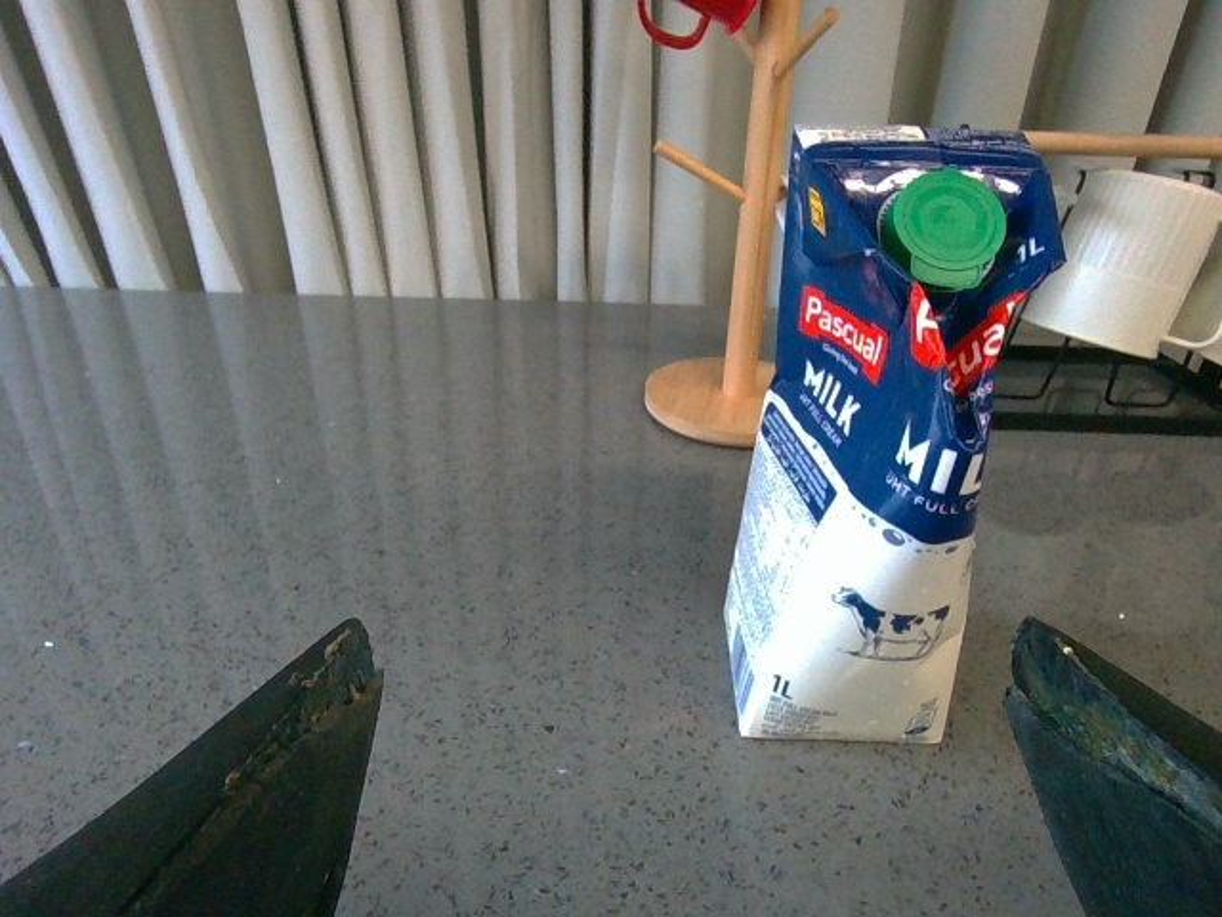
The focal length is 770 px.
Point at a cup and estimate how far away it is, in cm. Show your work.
Pixel: (1138, 230)
Opposite edges: (1115, 351), (1159, 176)
Apparent span = sqrt((1159 - 1115)^2 + (351 - 176)^2) = 180 px
Actual span: about 9.9 cm
Distance from the camera = focal length * actual span / apparent span = 770 * 9.9 / 180 = 42.4 cm
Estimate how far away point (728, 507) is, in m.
0.419
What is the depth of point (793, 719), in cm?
26.9
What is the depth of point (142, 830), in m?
0.064
